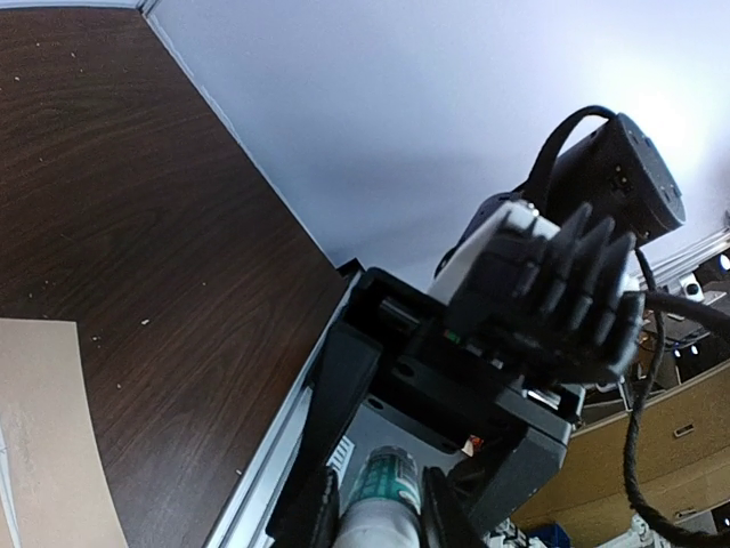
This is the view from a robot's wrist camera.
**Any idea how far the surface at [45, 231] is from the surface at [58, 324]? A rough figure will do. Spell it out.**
Ten centimetres.

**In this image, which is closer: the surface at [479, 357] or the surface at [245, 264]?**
The surface at [479, 357].

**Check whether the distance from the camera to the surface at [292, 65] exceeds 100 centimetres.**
Nope.

